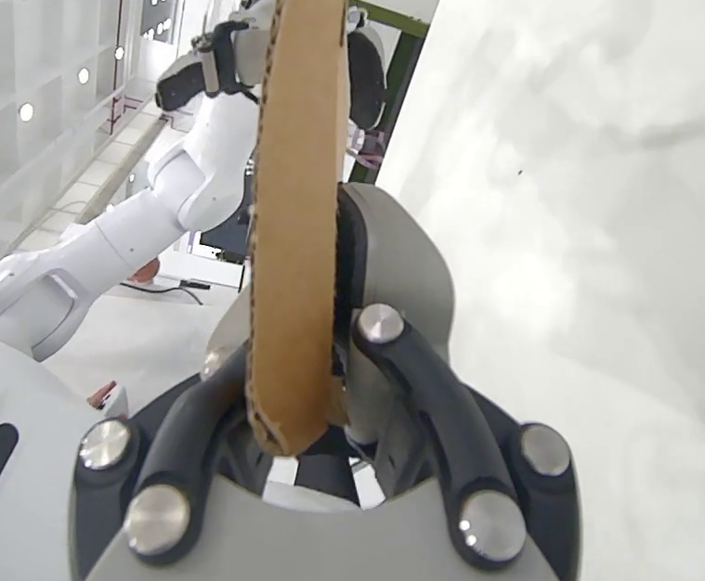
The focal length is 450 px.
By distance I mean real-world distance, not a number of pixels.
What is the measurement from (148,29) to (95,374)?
644.0 cm

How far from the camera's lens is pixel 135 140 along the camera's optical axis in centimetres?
571.4

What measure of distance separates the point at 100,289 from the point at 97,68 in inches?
264.14

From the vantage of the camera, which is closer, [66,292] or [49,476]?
[49,476]

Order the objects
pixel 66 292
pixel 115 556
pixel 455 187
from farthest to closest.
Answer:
pixel 66 292 > pixel 455 187 > pixel 115 556

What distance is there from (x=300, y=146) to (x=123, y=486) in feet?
0.206

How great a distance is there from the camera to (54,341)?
57.5 centimetres

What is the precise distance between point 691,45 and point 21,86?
616.8 centimetres

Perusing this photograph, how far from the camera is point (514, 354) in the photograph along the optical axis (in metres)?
0.374

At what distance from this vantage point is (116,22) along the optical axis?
5.367 meters

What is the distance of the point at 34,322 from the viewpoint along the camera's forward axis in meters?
0.549

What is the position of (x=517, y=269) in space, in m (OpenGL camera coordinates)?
(0.138, 0.019, -0.375)

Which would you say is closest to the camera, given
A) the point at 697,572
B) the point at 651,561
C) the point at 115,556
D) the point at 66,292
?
the point at 115,556

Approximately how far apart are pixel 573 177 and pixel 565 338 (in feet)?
0.386

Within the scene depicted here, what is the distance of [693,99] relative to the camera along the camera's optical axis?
22.6 cm

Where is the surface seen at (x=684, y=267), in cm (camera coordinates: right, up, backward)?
(17.7, 1.1, -23.2)

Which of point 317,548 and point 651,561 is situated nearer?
point 317,548

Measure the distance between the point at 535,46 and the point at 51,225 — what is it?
6.315 m

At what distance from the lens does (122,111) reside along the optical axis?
19.182 ft

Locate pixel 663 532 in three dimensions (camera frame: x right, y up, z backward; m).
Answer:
(0.158, -0.123, -0.236)

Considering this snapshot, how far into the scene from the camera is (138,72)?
5.721 metres

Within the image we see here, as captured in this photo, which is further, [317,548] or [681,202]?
[681,202]

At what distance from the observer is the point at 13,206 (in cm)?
491.9
